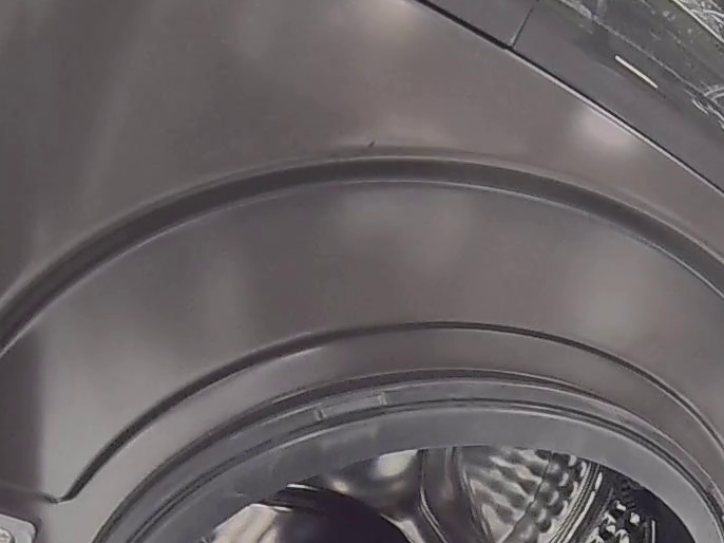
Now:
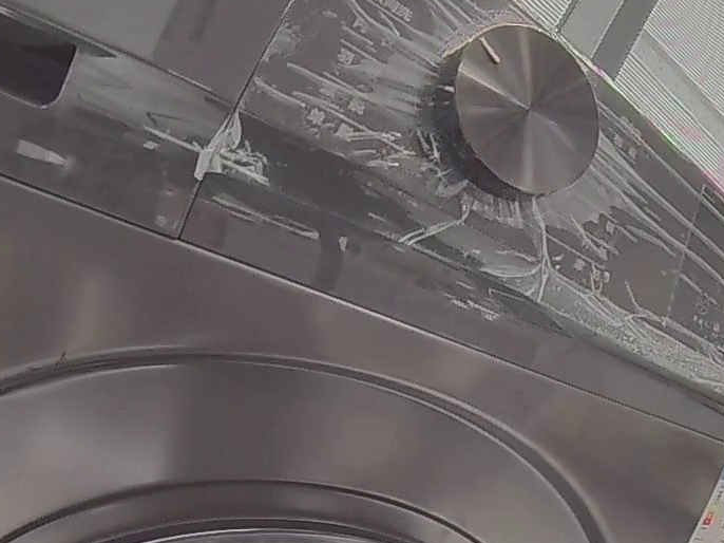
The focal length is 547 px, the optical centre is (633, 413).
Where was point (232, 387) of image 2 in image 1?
[529, 219]
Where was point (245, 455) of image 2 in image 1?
[526, 299]
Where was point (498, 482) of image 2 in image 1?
out of view
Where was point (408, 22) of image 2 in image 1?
out of view
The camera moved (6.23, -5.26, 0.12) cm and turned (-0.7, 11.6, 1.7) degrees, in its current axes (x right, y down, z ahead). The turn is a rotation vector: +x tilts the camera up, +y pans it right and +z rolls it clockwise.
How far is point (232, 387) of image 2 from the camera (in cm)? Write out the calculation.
Match in image 1: (529, 219)
Lens distortion: too large to triangulate
Depth by eye ≈ 15.2 cm
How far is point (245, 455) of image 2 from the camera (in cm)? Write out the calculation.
Match in image 1: (526, 299)
Lens distortion: too large to triangulate
Depth by eye ≈ 16.4 cm
